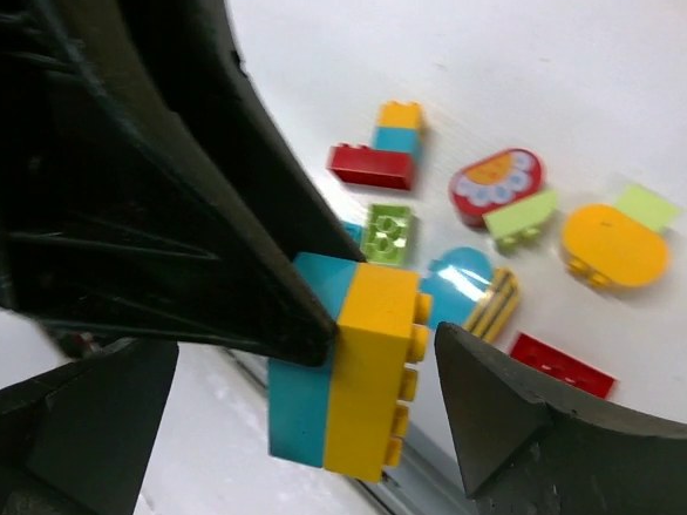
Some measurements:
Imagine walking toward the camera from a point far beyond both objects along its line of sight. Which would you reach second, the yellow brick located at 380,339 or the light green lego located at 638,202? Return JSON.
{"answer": "the yellow brick"}
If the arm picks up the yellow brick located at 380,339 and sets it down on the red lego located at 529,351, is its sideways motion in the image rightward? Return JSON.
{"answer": "yes"}
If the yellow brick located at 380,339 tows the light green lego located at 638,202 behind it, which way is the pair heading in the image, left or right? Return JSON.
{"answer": "left"}
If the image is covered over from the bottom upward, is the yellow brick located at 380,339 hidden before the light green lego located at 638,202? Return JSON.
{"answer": "yes"}
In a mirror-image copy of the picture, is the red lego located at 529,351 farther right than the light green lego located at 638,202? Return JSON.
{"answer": "yes"}
